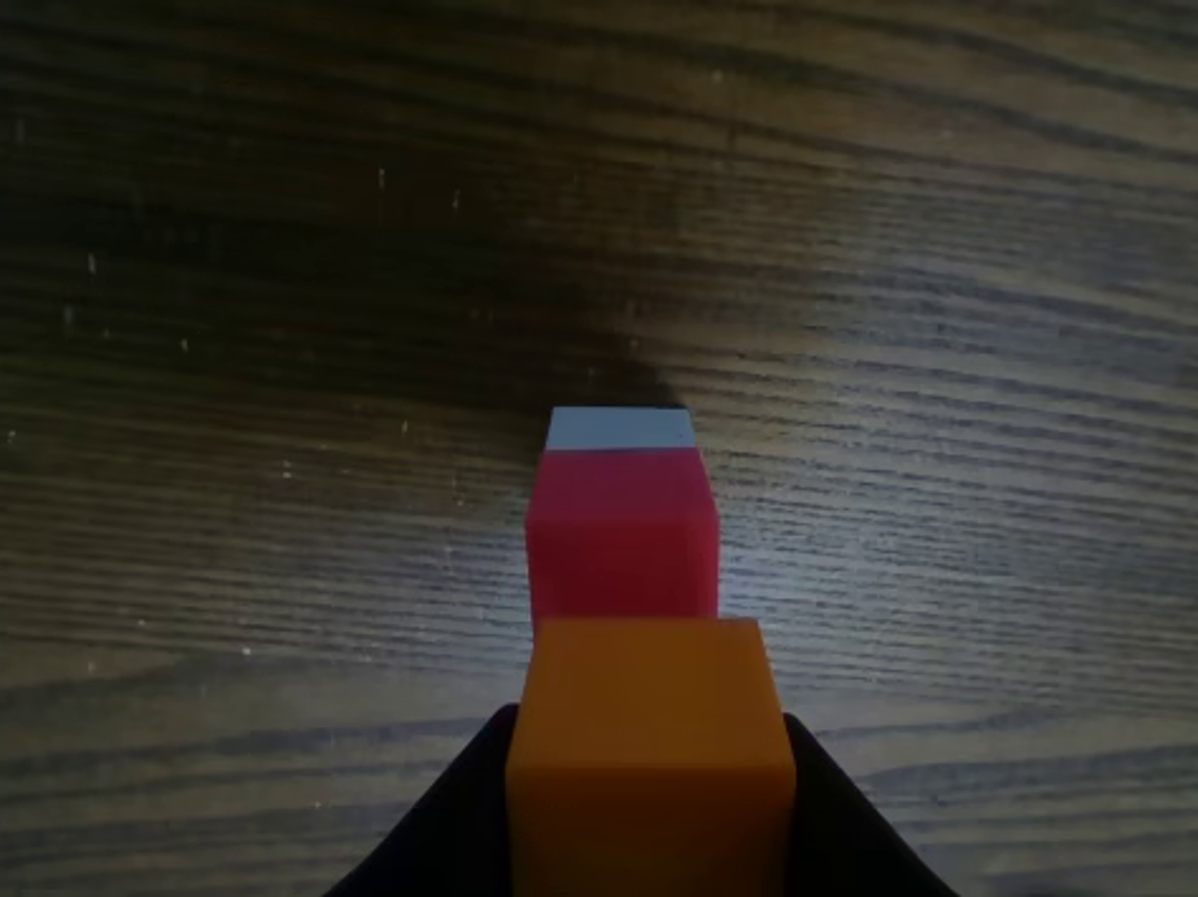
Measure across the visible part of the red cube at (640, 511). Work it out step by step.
True size ~ 2.5 cm
Endpoints: (527, 520), (713, 506)
Size in the image = sqrt((713 - 527)**2 + (520 - 506)**2) = 187 px
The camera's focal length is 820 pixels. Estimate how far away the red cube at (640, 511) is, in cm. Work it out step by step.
Depth = focal length * true size / size in the image = 820 * 2.5 / 187 = 11.0 cm
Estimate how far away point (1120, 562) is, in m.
0.173
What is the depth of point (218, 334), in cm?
14.9
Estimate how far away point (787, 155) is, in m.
0.144
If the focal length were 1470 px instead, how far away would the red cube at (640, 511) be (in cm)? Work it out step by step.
Depth = focal length * true size / size in the image = 1470 * 2.5 / 187 = 19.7 cm
